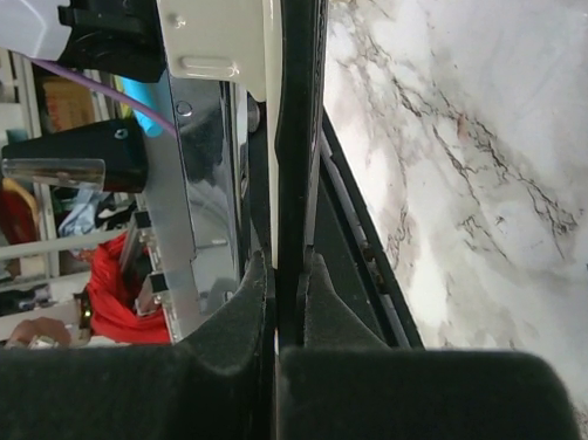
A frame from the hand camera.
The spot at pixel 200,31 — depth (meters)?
0.095 meters
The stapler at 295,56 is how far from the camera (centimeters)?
8.7 centimeters
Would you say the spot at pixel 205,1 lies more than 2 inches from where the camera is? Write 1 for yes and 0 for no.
1
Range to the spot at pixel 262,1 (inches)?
3.5 inches
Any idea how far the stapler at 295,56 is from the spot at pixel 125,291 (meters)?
0.954 meters
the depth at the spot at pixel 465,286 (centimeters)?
23.5 centimeters
